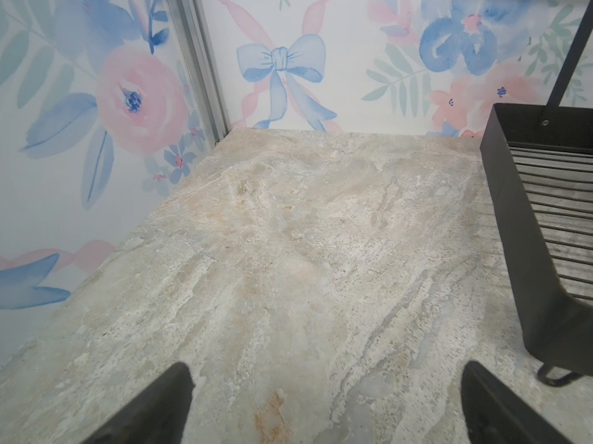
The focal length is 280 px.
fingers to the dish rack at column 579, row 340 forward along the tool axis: 0.039 meters
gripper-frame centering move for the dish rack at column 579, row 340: right 0.133 meters, down 0.030 meters
